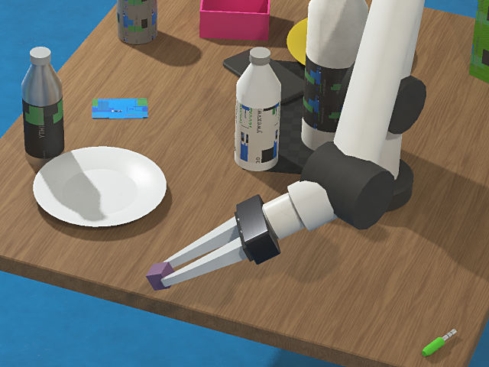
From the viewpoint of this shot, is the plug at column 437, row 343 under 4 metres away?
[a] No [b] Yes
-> b
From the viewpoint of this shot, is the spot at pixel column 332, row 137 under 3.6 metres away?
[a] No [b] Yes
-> b
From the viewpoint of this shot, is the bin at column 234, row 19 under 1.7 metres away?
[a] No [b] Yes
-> a
